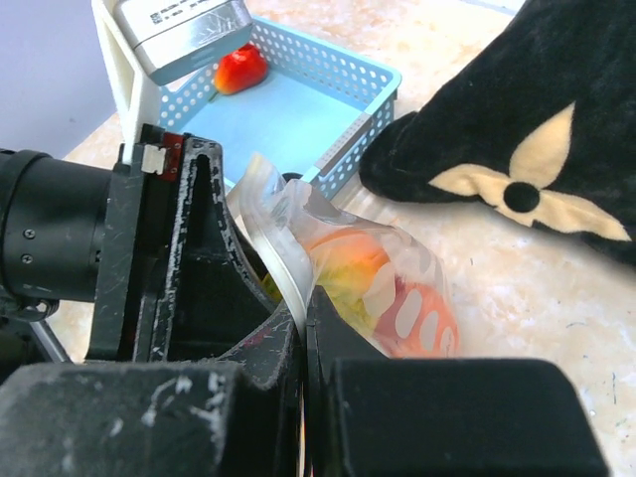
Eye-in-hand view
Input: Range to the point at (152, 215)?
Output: 0.140 m.
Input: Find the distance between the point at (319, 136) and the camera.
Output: 0.499 m.
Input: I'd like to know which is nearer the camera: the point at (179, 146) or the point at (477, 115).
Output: The point at (179, 146).
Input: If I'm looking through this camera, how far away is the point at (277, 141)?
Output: 0.511 m.
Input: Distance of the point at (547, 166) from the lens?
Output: 0.305 m.
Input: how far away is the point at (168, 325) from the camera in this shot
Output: 0.126 m.
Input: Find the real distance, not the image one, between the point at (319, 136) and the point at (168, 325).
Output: 0.410 m.
